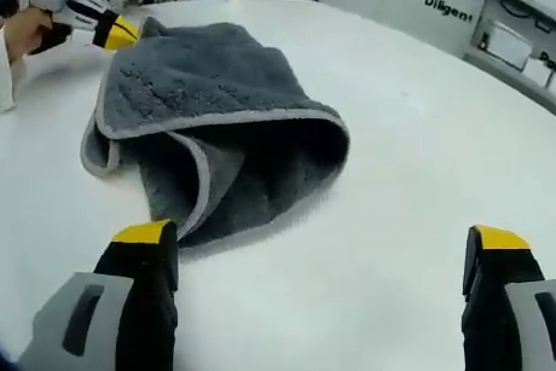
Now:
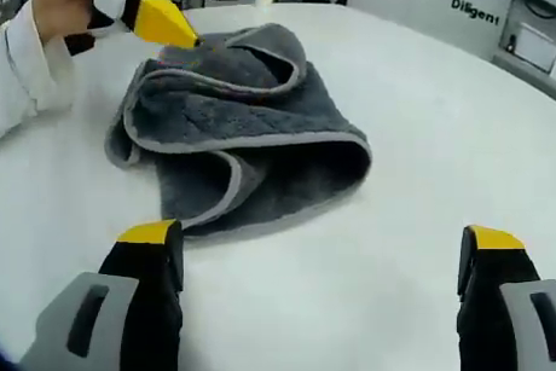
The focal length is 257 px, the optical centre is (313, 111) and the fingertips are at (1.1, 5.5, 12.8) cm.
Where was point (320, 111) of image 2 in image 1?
[291, 90]
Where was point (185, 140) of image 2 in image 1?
[153, 120]
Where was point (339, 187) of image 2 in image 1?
[317, 176]
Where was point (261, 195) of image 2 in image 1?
[244, 197]
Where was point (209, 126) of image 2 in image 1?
[177, 102]
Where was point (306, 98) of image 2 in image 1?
[275, 78]
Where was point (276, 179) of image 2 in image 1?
[257, 178]
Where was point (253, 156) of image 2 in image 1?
[224, 141]
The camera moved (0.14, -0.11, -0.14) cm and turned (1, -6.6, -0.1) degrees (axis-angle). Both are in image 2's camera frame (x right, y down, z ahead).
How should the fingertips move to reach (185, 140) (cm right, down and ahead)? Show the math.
In image 1: (153, 120)
Lens distortion: too large to triangulate
Depth by eye: about 15.6 cm
Right of the camera: about -8.6 cm
Down from the camera: about 2.0 cm
From the fingertips = (right, down, depth) - fingertips = (-8.6, 2.0, 15.6) - (1.1, 5.5, 12.8) = (-9.7, -3.5, 2.8) cm
Between the fingers? no
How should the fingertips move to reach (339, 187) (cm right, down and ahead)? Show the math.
In image 1: (317, 176)
Lens distortion: small
With the camera's turn undone = (317, 176) rotated by (-1, 6.6, 0.1) degrees = (347, 181)
Shift in x = 347 - 339 = 8 px, too small to triangulate
Depth by eye: about 18.4 cm
Right of the camera: about 1.9 cm
Down from the camera: about 5.7 cm
From the fingertips = (right, down, depth) - fingertips = (1.9, 5.7, 18.4) - (1.1, 5.5, 12.8) = (0.8, 0.2, 5.6) cm
Between the fingers? no
